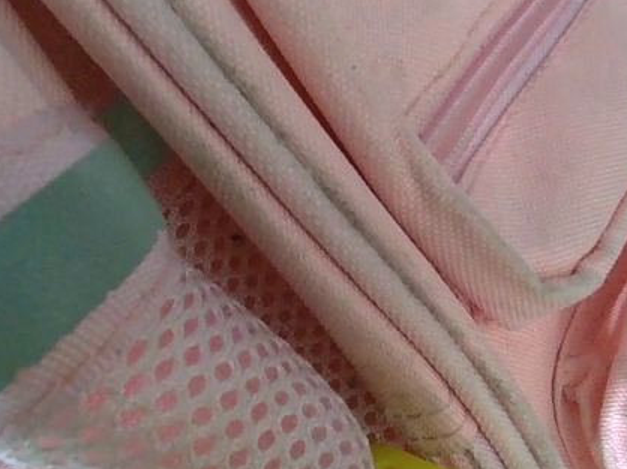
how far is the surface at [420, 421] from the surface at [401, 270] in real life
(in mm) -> Approximately 24 mm.
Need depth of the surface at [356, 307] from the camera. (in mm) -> I'd say 80 mm.
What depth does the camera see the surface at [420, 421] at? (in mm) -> The surface at [420, 421] sits about 87 mm away.
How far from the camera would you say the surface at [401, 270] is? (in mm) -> About 83 mm.
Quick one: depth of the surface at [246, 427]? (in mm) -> Estimated at 61 mm.
